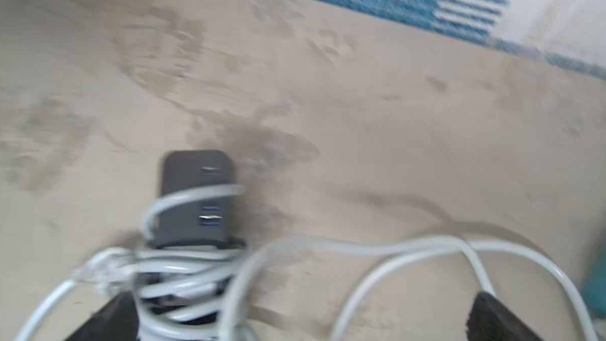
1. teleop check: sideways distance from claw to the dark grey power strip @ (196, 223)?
left: 3.0 in
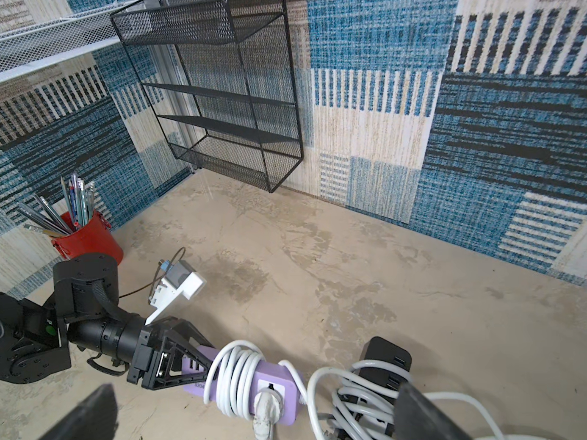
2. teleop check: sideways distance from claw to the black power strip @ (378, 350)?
right: 5.7 in
